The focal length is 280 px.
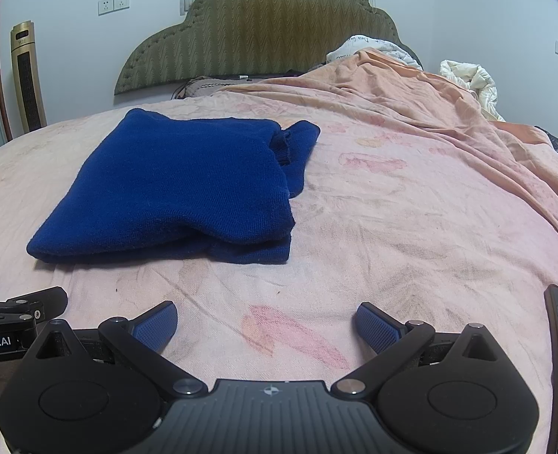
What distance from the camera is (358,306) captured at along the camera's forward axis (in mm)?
147

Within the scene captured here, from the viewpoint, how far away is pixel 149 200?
0.178m

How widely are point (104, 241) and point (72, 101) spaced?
5.122 ft

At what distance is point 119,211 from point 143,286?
0.184 feet

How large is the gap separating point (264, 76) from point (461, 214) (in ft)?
4.924

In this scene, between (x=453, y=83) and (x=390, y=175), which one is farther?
(x=453, y=83)

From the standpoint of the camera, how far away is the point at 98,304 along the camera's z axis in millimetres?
142

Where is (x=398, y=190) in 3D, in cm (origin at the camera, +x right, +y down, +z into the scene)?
(12.0, -3.7, 26.0)

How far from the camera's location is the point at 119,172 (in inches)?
8.13

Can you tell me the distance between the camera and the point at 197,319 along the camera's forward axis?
14.0 centimetres

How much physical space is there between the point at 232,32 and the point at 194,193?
4.877 ft

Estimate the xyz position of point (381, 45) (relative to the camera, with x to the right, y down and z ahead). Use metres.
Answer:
(0.342, -0.606, 0.735)

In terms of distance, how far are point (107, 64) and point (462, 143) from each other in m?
1.590

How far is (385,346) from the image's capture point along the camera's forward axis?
0.097 meters

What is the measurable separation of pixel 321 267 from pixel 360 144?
0.798 ft

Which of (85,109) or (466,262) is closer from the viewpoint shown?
(466,262)

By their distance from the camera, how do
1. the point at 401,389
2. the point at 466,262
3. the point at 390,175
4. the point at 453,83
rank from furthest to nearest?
the point at 453,83, the point at 390,175, the point at 466,262, the point at 401,389

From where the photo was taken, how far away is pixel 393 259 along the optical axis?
0.573 feet

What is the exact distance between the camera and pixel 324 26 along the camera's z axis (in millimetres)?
1365

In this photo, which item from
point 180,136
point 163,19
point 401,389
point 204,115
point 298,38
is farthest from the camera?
point 298,38

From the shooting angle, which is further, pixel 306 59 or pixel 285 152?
pixel 306 59

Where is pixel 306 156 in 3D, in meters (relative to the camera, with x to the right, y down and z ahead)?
(0.027, -0.070, 0.273)

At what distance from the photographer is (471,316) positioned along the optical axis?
0.448 ft
